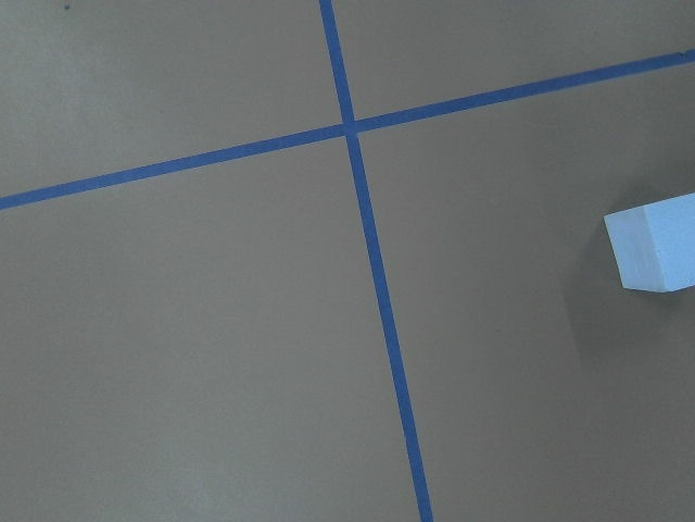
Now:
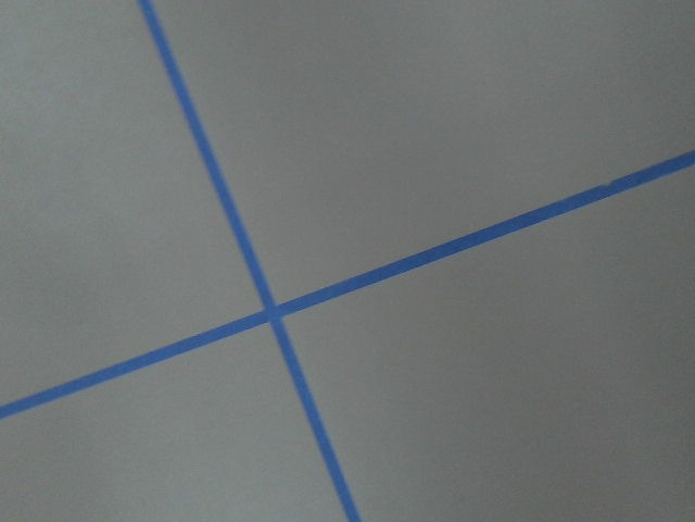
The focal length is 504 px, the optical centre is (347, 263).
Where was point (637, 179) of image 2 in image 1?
out of view
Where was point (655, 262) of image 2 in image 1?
out of view
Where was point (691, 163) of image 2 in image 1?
out of view
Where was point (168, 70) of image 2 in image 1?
out of view
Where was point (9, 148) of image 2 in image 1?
out of view
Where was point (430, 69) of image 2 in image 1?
out of view
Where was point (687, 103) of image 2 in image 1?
out of view
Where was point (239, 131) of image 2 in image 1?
out of view
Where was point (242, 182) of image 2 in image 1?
out of view
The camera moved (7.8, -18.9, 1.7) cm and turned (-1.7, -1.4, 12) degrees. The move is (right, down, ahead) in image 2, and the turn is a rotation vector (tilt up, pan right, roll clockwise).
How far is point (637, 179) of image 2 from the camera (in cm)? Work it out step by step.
Same point in image 1: out of view, so can't triangulate
Estimated depth: about 35.6 cm
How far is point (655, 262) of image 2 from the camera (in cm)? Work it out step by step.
Same point in image 1: out of view, so can't triangulate
Estimated depth: about 35.7 cm
